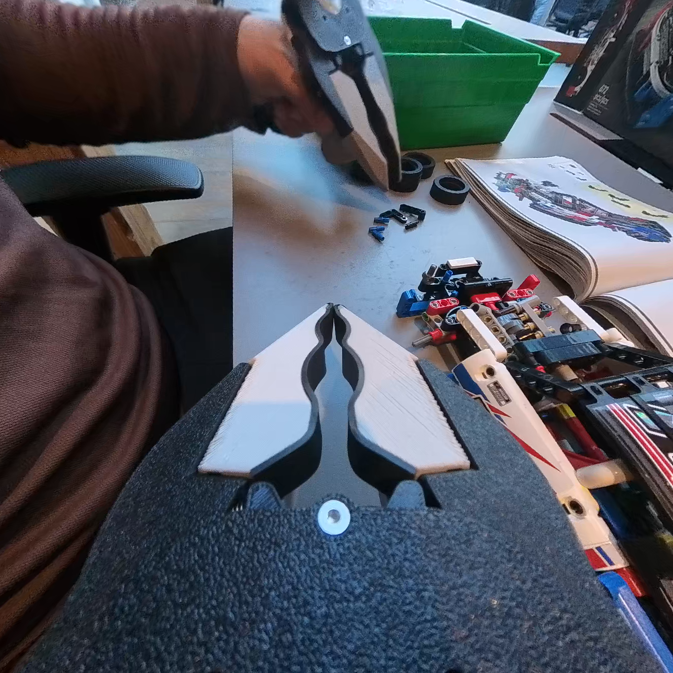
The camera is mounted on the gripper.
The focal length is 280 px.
> Between the spot at pixel (354, 144) and the spot at pixel (419, 126), which is at greater depth?
[1] the spot at pixel (419, 126)
[2] the spot at pixel (354, 144)
[1]
> Can you tell how far the spot at pixel (154, 145) is from the camera?
[1] 173.8 cm
[2] 283.3 cm
[1]
> The spot at pixel (75, 239) nearer to the lens than the spot at pixel (114, 288)?
[1] Yes
[2] No
[2]
> Looking at this photo, what's the depth of the spot at pixel (80, 521)?
[1] 77.4 cm
[2] 45.8 cm
[3] 27.2 cm
[4] 16.1 cm
[4]
> Based on this photo, what's the distance between the spot at pixel (419, 126) and the spot at pixel (154, 145)?
[1] 442.1 cm
[2] 94.1 cm
[3] 43.4 cm
[4] 204.0 cm
[4]
> What's the depth to the spot at pixel (351, 59)?
[1] 11.6 cm
[2] 107.2 cm
[3] 24.4 cm
[4] 51.1 cm
[3]
